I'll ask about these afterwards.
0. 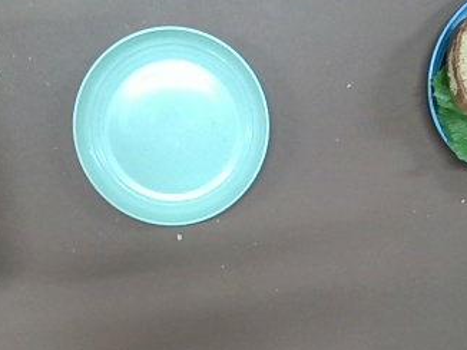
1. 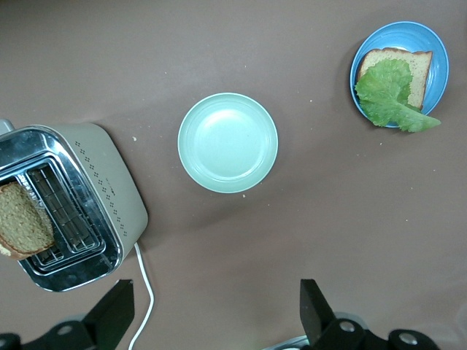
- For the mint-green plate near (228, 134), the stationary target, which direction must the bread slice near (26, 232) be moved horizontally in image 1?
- right
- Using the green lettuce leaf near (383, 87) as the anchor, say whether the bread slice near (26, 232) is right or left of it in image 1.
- left
